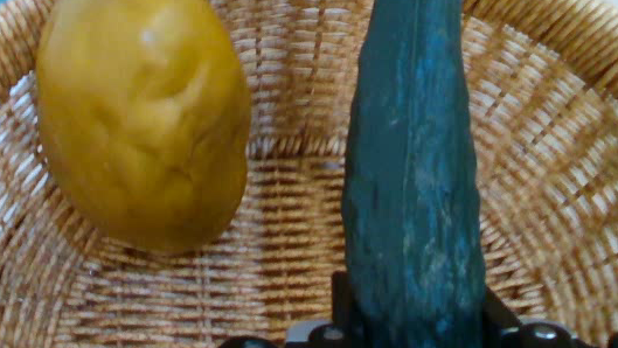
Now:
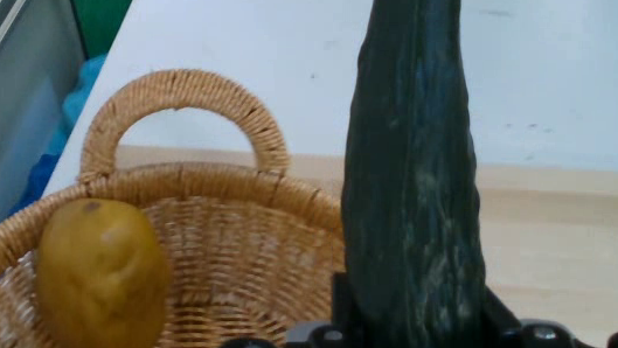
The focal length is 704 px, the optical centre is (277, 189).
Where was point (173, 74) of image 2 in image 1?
out of view
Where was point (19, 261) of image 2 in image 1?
[10, 92]
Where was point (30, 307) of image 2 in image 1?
[38, 166]
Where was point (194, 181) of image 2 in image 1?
out of view
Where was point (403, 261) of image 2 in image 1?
moved
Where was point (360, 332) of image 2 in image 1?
on the gripper
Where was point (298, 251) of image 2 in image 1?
hidden
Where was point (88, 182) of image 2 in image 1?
out of view
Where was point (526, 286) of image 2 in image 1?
out of view
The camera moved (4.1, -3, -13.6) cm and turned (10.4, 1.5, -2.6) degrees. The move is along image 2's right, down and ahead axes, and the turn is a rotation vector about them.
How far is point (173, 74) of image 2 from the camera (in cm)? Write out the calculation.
Same point in image 1: out of view, so can't triangulate
Depth ~ 35.6 cm
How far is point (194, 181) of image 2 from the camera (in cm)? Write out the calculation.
Same point in image 1: out of view, so can't triangulate
Depth ~ 37.6 cm
